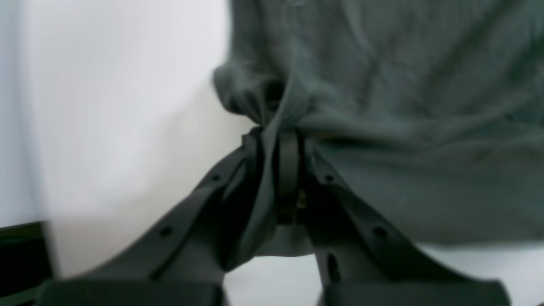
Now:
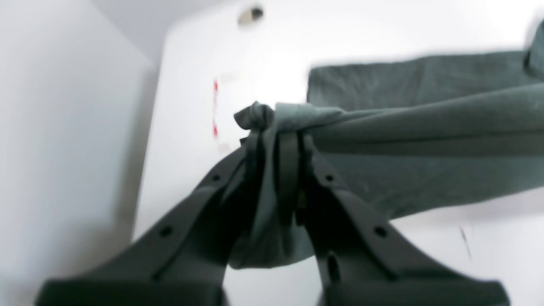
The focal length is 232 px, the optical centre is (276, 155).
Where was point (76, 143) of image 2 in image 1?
out of view
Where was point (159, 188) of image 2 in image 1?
[59, 60]
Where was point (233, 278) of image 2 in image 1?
[171, 153]
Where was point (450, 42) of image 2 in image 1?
out of view
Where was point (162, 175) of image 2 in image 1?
[57, 41]
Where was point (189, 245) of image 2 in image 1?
on the gripper
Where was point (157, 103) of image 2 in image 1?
out of view
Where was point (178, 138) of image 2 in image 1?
out of view
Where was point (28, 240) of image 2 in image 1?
out of view
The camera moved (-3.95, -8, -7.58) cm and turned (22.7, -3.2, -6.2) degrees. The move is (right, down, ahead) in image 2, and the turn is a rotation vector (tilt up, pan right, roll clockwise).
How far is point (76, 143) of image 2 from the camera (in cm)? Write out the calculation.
Match in image 1: out of view, so can't triangulate
Depth by eye ≈ 46.0 cm
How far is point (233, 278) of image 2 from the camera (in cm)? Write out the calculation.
Match in image 1: (171, 153)
Lens distortion: small
Without the rotation = (171, 153) rotated by (-22.7, 3.2, 6.2) degrees = (176, 237)
Parallax in x = 176 - 233 = -57 px
Pixels from centre = 176 - 276 = -100 px
Depth = (focal length × move right - pixels from centre × move ahead) / parallax = (232 × (-3.95) - (-100) × (-7.58)) / (-57) = (-916.4 - 758) / (-57) = -1674.4 / (-57) = 29.4 cm
